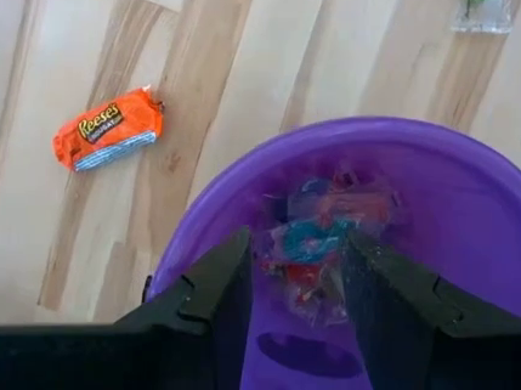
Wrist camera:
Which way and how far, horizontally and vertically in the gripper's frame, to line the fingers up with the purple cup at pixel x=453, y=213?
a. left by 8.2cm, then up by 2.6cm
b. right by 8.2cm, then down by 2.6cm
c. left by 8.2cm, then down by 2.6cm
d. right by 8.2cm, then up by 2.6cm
b. right by 8.2cm, then down by 2.6cm
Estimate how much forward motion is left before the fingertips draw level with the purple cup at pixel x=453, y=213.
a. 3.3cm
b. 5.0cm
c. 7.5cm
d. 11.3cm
c. 7.5cm
